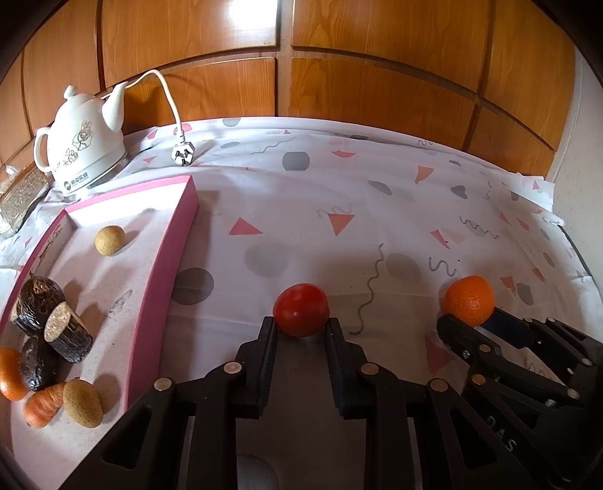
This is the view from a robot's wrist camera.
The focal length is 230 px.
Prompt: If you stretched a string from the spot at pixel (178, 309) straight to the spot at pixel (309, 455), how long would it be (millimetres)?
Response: Straight line: 112 mm.

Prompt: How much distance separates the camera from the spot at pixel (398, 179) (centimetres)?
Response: Somewhere near 25.8 cm.

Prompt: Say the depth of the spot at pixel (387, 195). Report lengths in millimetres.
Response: Around 236 mm.

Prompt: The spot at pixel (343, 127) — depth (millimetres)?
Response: Estimated at 346 mm.

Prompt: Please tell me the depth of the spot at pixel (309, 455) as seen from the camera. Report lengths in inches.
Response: I'd estimate 3.2 in.

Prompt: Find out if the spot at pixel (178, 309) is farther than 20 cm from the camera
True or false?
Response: false

